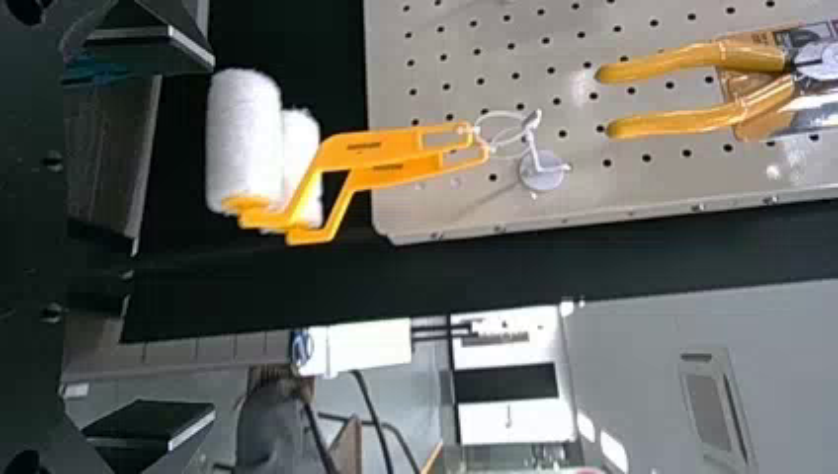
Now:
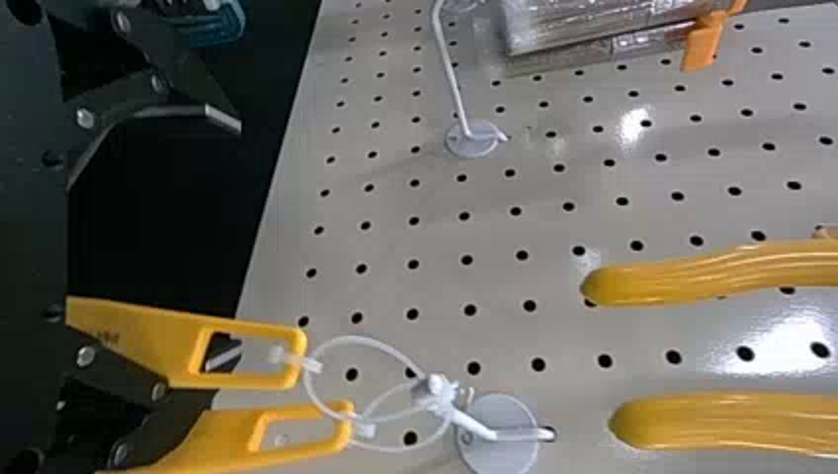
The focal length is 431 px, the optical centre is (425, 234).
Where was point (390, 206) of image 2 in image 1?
[458, 42]
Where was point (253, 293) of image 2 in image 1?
[377, 108]
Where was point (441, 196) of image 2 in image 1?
[494, 32]
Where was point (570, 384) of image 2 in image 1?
[580, 142]
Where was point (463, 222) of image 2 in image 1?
[511, 50]
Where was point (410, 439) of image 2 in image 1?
[492, 177]
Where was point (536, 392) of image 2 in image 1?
[561, 148]
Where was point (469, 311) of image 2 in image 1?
[519, 107]
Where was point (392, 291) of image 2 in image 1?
[469, 100]
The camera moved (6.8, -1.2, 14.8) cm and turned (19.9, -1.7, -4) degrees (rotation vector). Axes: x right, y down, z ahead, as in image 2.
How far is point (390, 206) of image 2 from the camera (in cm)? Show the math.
Match in image 1: (458, 42)
Lens distortion: small
Without the rotation = (458, 42) rotated by (-19.9, 1.7, 4) degrees = (475, 206)
Shift in x = 475 - 390 = 85 px
Pixels from centre = 475 - 425 = 50 px
Depth = (focal length * move right - pixels from centre * move ahead) / shift = (431 * 6.8 - 50 * 14.8) / 85 = (2930.8 - 740) / 85 = 2190.8 / 85 = 25.8 cm
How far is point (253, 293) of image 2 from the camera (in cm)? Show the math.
Match in image 1: (377, 108)
Lens distortion: small
Without the rotation = (377, 108) rotated by (-19.9, 1.7, 4) degrees = (395, 259)
Shift in x = 395 - 253 = 142 px
Pixels from centre = 395 - 425 = -30 px
Depth = (focal length * move right - pixels from centre * move ahead) / shift = (431 * 6.8 - (-30) * 14.8) / 142 = (2930.8 - (-444)) / 142 = 3374.8 / 142 = 23.8 cm
